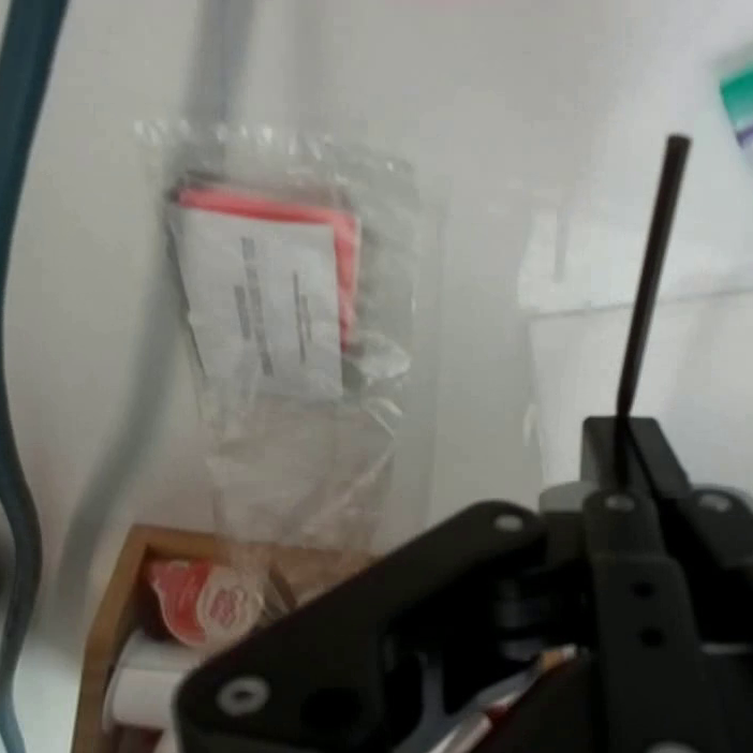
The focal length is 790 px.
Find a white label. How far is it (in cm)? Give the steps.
Location: (259, 264)
Edges: (188, 304), (338, 304)
Apparent span = 338 - 188 = 150 px
Physical span: about 4.2 cm
Depth = focal length * physical span / apparent span = 790 * 4.2 / 150 = 22.1 cm
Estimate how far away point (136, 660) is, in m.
0.285
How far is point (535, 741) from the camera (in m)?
0.082
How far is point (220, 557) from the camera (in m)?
0.298
